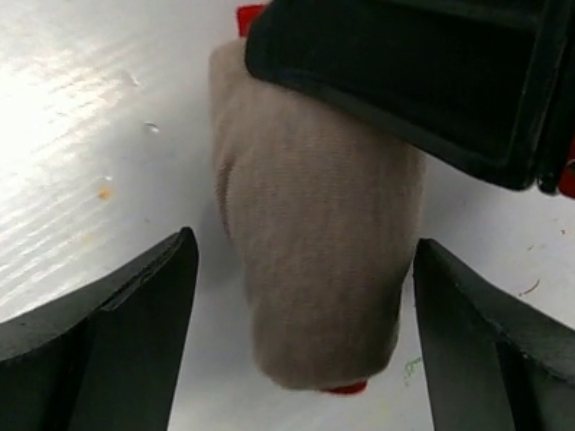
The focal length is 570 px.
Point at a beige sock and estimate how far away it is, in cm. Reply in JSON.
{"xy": [318, 188], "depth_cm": 12.3}
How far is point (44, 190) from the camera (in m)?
0.15
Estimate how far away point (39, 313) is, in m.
0.09
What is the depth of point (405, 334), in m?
0.18
